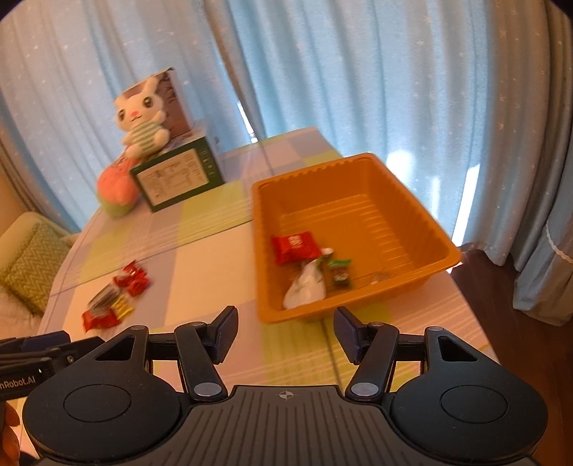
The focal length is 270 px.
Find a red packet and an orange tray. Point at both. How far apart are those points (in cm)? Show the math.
Red packet: at (293, 248), depth ≈ 34.3 cm
Orange tray: at (355, 208), depth ≈ 43.1 cm
Difference across the image ≈ 12.4 cm
Depth difference = 43.1 − 34.3 = 8.8 cm
Total distance = √(difference across the image² + depth difference²) = √(12.4² + 8.8²) = 15.2 cm
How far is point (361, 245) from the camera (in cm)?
37.2
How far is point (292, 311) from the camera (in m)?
0.246
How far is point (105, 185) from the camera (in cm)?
60.3
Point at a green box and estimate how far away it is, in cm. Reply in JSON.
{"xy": [186, 170], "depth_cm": 56.8}
